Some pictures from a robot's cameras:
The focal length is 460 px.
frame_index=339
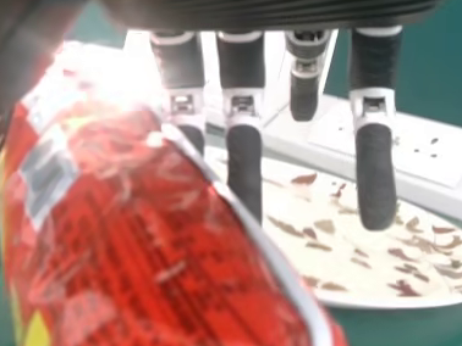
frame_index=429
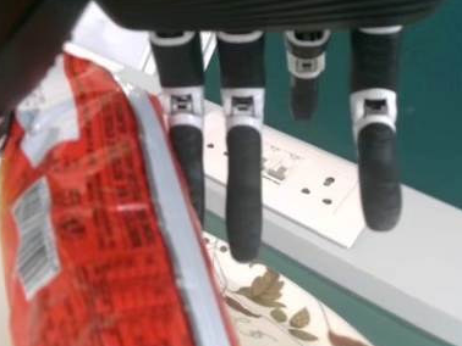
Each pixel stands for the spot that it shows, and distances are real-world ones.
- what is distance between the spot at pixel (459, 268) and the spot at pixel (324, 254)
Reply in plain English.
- I get 0.111 meters.
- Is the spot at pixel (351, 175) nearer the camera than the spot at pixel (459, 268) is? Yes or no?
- no
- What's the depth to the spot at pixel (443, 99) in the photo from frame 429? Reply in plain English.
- 0.405 meters or so.
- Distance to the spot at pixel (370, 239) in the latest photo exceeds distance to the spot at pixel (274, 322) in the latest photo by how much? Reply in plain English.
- The spot at pixel (370, 239) in the latest photo sits 0.128 meters further back.
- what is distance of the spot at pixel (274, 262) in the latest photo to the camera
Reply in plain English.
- It's about 0.368 meters away.
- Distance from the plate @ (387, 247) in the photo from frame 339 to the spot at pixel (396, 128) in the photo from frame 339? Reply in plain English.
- About 0.297 meters, straight-line.
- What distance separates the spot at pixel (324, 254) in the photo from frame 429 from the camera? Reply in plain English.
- That's 0.365 meters.
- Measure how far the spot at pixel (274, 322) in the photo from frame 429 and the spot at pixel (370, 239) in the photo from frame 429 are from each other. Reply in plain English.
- That's roughly 0.160 meters.
